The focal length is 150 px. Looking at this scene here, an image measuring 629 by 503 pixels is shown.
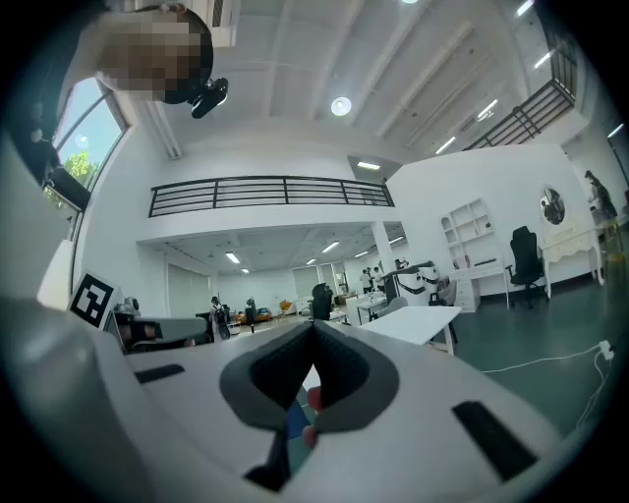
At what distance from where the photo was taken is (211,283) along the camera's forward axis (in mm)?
5542

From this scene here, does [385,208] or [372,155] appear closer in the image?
[385,208]

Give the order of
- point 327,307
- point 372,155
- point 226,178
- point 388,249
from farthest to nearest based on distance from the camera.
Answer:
point 372,155, point 388,249, point 226,178, point 327,307

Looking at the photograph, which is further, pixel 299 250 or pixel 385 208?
pixel 299 250

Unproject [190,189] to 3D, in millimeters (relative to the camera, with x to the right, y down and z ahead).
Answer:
(-2584, -1259, 2442)

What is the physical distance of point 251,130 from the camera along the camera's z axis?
10.597 feet

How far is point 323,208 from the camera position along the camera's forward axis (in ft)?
10.004

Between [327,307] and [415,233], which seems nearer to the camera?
[327,307]

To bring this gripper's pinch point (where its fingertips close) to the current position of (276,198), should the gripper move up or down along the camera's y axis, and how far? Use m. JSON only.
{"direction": "up", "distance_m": 1.133}

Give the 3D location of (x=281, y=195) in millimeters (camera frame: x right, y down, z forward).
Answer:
(-700, -1182, 3080)

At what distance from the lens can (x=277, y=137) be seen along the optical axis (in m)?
3.430

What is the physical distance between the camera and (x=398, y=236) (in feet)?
18.710

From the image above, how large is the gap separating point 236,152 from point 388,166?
17.685 ft

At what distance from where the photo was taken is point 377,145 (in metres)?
4.586

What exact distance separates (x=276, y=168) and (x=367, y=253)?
542.9cm

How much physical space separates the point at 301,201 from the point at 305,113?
319.9 cm

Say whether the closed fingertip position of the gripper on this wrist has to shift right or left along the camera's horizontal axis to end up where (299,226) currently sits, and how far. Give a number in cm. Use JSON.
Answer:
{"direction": "left", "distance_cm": 28.0}

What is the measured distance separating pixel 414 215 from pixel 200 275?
285.49 inches

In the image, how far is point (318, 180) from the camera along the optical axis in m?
3.424

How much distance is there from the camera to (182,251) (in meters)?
3.346

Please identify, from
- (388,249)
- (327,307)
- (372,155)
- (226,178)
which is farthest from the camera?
(372,155)

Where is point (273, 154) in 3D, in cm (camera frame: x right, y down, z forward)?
(-103.9, -245.8, 340.1)

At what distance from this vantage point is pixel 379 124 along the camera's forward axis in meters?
4.228

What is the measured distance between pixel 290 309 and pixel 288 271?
6.009 feet

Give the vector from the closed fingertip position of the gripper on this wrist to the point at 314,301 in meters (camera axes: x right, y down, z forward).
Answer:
(0.010, 0.568, 1.604)

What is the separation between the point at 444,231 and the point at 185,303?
6886 mm

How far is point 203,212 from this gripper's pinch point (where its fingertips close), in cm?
303.9
